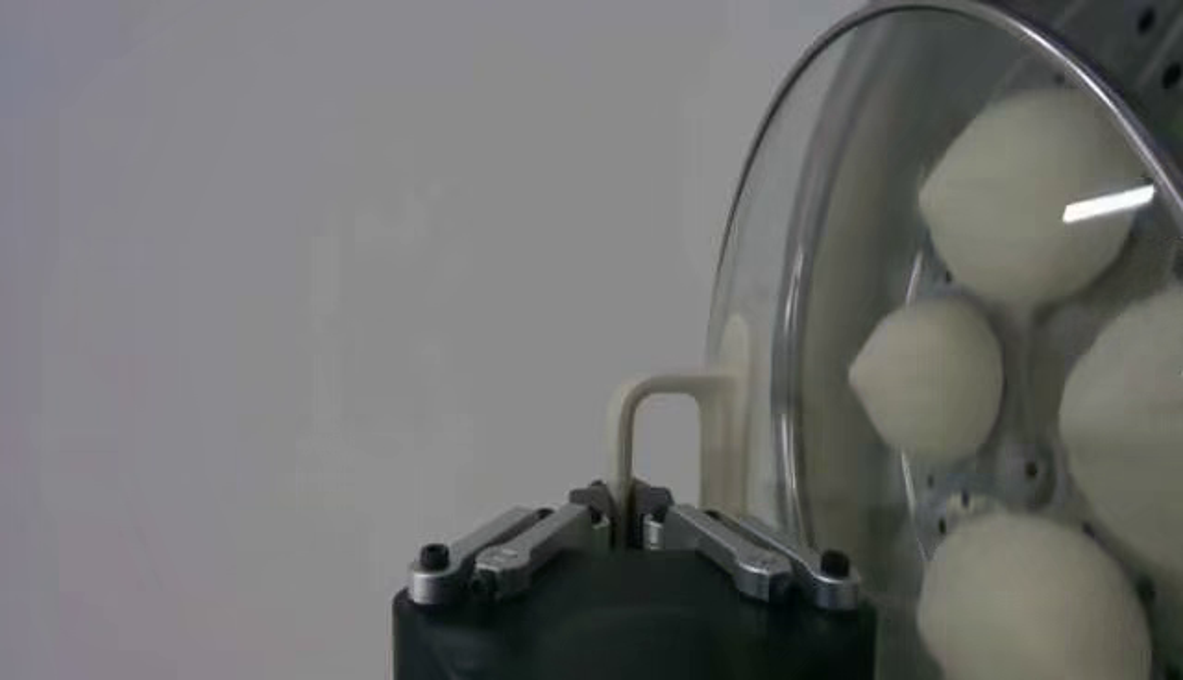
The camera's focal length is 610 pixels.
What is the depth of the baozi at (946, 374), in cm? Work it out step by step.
Actual size ≈ 6.0 cm
Edge pixels: (870, 417), (999, 345)
Size in the image = √((999 − 870)² + (417 − 345)²) = 148 px
Depth = focal length × actual size / size in the image = 610 × 6.0 / 148 = 24.7 cm
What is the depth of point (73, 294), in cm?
51.7
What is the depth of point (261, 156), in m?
0.518
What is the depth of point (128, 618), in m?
0.528
